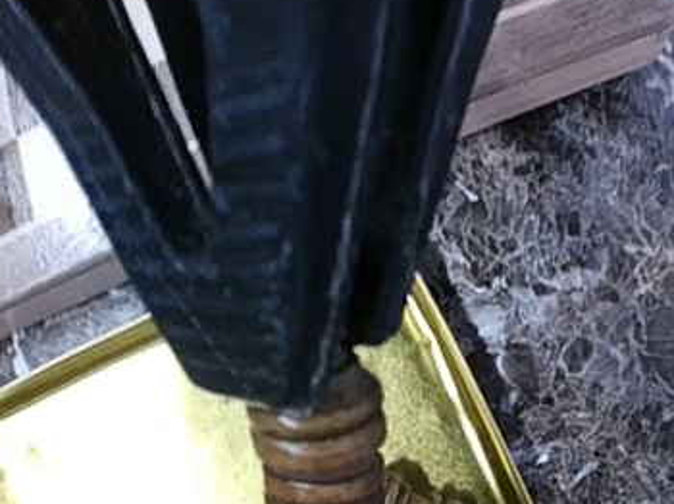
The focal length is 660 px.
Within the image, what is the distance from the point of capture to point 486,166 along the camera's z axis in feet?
0.65

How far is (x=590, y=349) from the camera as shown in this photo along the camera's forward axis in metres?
0.18

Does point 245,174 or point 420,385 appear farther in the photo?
point 420,385

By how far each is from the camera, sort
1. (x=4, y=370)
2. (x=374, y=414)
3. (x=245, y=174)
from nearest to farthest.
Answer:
(x=245, y=174) < (x=374, y=414) < (x=4, y=370)

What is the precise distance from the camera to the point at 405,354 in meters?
0.19

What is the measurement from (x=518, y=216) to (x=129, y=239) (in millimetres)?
153

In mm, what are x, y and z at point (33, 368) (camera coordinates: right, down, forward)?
(-101, 38, 201)

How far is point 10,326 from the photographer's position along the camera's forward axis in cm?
19.5

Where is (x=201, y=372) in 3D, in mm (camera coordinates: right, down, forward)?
(-14, 12, 67)

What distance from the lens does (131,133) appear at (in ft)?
0.19

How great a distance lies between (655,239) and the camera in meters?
0.19

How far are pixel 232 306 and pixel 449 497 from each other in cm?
13.8

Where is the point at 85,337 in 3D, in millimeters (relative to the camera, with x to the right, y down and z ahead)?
(-81, 27, 201)

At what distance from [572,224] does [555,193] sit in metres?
0.01

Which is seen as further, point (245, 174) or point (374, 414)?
point (374, 414)

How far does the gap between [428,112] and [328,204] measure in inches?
0.61

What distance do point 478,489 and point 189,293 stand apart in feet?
0.46

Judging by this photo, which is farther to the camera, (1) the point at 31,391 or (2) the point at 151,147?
(1) the point at 31,391

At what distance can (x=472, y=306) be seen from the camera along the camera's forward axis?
0.620 ft

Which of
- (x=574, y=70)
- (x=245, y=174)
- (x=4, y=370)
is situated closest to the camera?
(x=245, y=174)

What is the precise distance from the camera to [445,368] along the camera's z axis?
18.3 cm

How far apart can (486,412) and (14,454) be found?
0.15 m

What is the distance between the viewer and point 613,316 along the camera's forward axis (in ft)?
0.60
